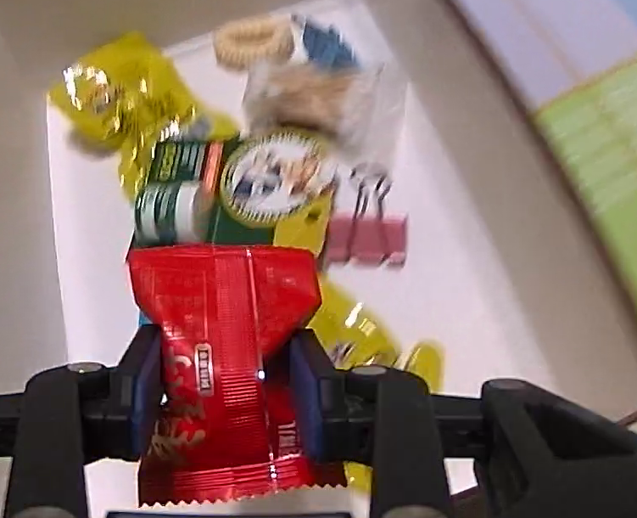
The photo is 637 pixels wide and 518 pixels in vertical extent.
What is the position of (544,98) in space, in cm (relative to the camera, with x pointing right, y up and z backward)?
(14.6, 9.7, -37.3)

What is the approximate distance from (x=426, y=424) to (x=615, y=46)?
1.276ft

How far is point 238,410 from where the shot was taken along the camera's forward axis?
14.0cm

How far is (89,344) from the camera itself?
1.110 feet

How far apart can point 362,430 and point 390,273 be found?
0.234 metres

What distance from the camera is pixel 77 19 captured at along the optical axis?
37.5cm

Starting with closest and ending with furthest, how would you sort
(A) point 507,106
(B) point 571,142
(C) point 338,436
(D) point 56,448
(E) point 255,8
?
(D) point 56,448 → (C) point 338,436 → (A) point 507,106 → (B) point 571,142 → (E) point 255,8

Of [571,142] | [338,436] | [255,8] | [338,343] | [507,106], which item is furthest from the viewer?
[255,8]

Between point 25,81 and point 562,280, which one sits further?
point 25,81

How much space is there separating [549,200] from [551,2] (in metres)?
0.246

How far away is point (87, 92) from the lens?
0.376 meters

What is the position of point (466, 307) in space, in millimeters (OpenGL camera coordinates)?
(78, -26, -323)

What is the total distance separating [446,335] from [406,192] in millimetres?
87

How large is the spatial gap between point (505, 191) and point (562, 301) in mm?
60

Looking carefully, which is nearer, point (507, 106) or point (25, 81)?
point (507, 106)

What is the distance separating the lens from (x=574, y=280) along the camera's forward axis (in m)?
0.235

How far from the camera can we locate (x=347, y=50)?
0.397 m

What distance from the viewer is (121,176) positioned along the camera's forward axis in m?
0.380

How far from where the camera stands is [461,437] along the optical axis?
3.95 inches

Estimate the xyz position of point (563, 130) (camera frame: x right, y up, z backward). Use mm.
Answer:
(152, 74, -362)

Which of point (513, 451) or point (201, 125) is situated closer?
point (513, 451)

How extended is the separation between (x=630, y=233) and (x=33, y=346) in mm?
328

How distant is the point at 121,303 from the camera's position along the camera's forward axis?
1.142ft
